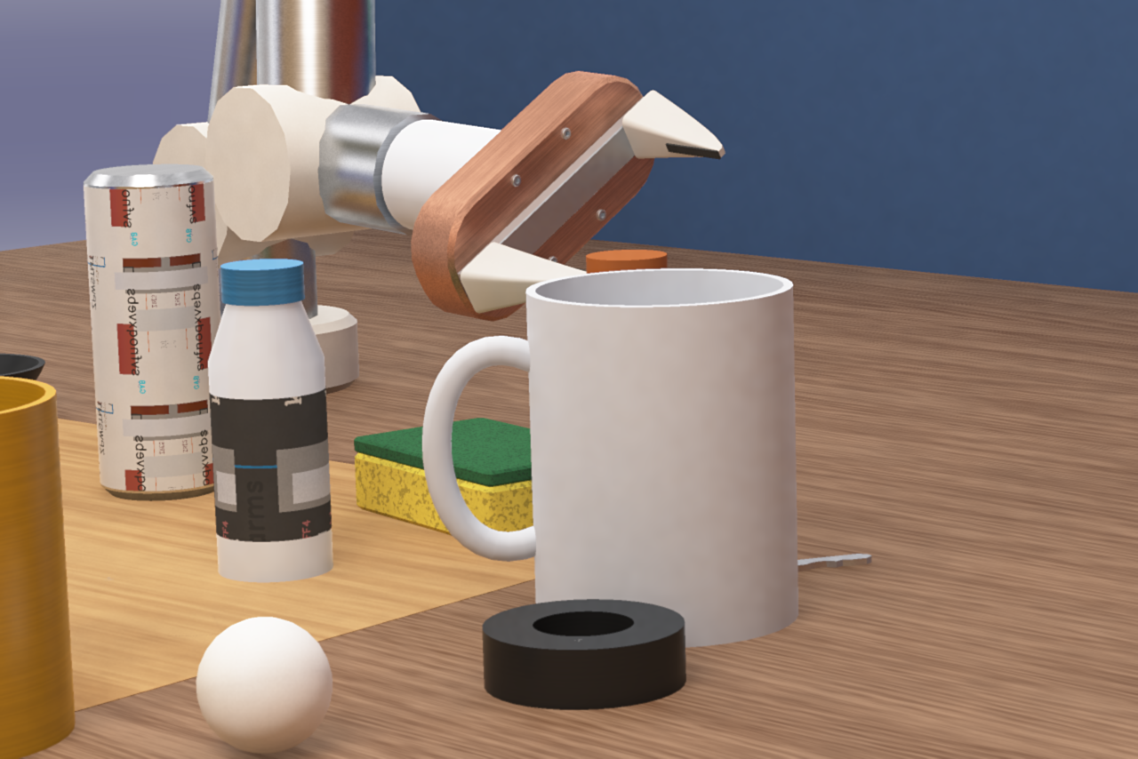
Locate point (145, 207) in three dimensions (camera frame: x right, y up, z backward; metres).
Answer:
(-0.170, 0.069, -1.240)

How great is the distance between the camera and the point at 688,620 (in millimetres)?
1009

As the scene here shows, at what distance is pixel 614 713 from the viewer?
3.072 ft

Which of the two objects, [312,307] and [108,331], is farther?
[312,307]

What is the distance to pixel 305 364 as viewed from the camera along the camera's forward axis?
111.0 cm

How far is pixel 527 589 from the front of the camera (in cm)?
109.6

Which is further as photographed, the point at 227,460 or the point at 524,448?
the point at 524,448

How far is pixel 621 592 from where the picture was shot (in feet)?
3.313

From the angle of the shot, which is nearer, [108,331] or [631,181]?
[108,331]

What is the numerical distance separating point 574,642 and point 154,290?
1.192ft

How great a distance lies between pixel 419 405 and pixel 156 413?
0.233 m

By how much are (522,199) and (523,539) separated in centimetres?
29.1

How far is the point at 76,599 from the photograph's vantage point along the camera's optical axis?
1.100 m

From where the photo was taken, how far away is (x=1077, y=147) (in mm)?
1774

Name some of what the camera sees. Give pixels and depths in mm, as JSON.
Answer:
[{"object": "bottle", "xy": [268, 428], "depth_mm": 1107}, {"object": "can", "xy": [153, 326], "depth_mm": 1248}]

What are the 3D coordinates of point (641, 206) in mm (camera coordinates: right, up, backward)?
(48, 114, -2033)

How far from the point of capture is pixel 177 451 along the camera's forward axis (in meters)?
1.259

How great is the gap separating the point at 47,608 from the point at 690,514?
0.215 meters
